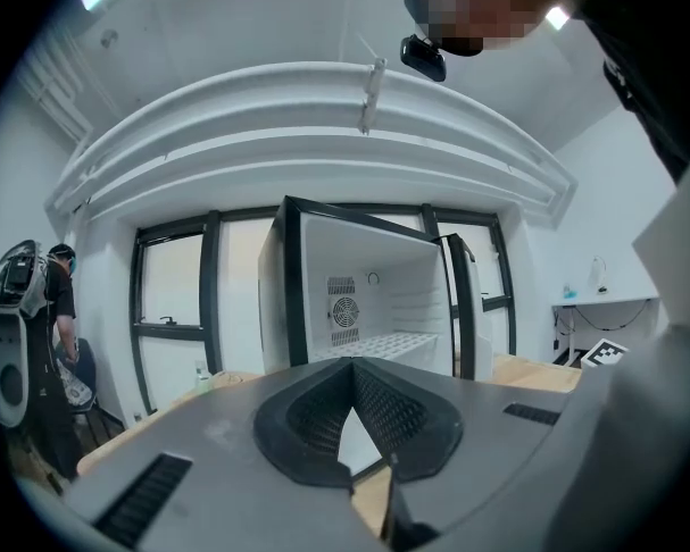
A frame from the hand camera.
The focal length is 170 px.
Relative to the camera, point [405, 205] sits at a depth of 129.1cm.
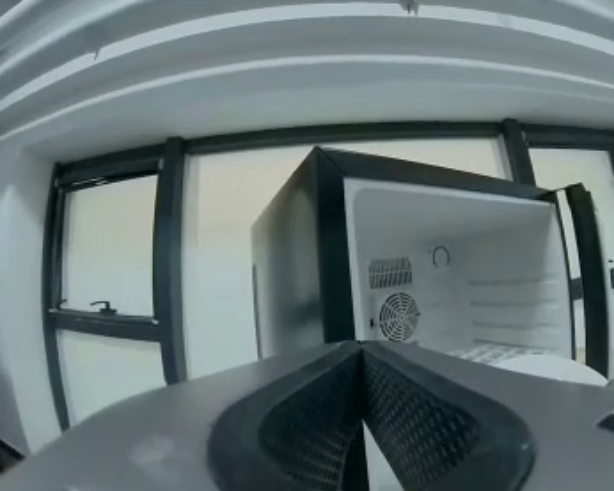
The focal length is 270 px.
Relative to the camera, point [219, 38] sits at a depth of 85.4cm.
